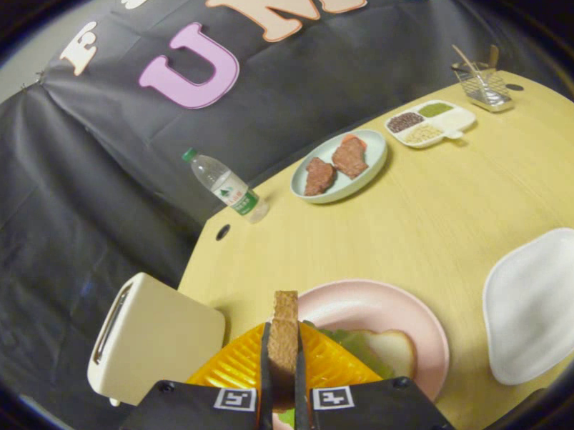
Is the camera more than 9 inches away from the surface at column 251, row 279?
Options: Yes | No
Yes
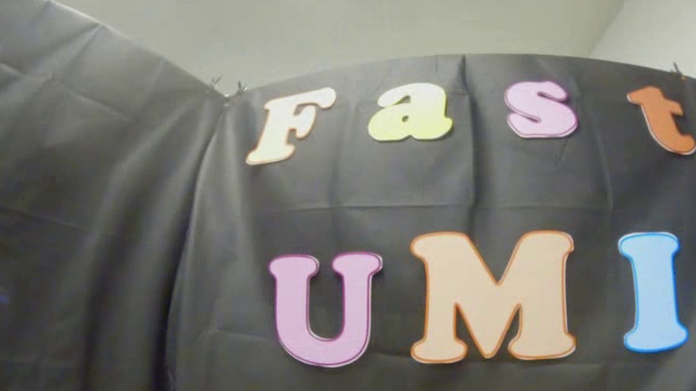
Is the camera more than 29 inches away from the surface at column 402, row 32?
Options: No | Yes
Yes
